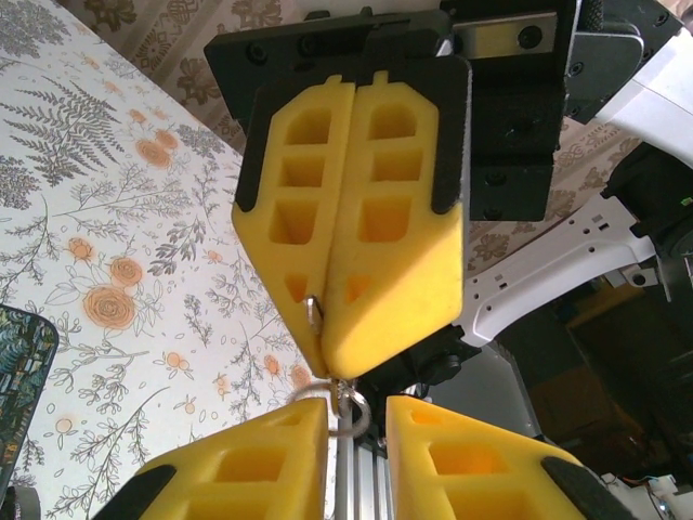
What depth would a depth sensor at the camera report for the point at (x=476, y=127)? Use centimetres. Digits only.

12.6

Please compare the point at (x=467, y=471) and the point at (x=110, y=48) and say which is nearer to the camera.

point at (x=467, y=471)

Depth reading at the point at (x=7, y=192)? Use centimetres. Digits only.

32.4

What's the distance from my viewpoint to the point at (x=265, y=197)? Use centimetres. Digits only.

9.2

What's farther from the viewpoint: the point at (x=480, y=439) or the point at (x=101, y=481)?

point at (x=101, y=481)

